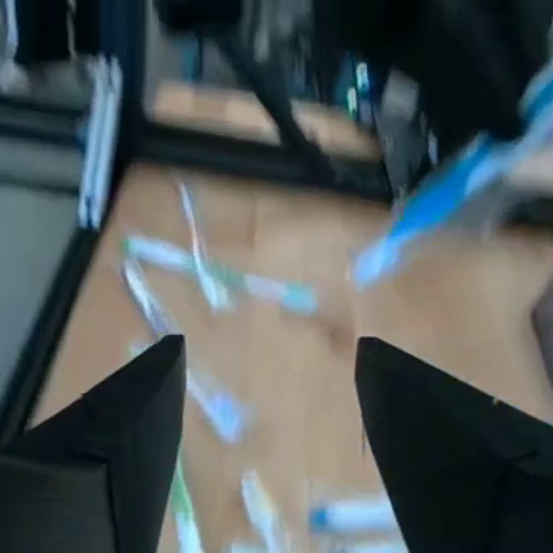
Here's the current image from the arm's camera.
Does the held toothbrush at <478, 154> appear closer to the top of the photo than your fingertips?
Yes.
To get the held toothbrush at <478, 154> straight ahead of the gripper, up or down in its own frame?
Up.
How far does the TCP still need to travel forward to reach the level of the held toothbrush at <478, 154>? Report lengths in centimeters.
6.7 cm.
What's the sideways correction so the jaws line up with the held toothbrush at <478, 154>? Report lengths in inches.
Right 2.7 in.
